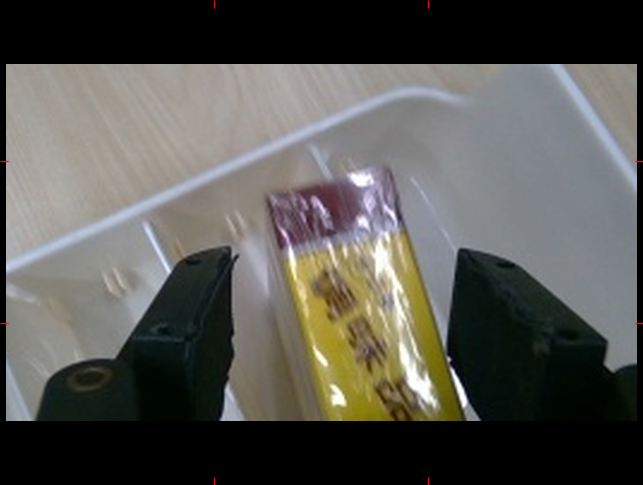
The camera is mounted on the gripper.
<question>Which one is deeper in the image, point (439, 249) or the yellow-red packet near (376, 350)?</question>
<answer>point (439, 249)</answer>
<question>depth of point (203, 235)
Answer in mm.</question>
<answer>207 mm</answer>
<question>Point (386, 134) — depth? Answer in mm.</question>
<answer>216 mm</answer>
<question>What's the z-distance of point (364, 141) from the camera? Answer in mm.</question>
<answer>225 mm</answer>
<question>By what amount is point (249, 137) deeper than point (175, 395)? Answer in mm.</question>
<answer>154 mm</answer>
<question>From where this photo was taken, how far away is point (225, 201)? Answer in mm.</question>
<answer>213 mm</answer>
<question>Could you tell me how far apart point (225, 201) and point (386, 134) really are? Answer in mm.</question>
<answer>71 mm</answer>
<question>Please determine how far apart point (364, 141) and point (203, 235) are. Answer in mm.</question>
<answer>79 mm</answer>
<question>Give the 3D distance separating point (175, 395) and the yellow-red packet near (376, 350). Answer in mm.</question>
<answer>53 mm</answer>
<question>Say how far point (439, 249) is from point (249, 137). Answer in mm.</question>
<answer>94 mm</answer>
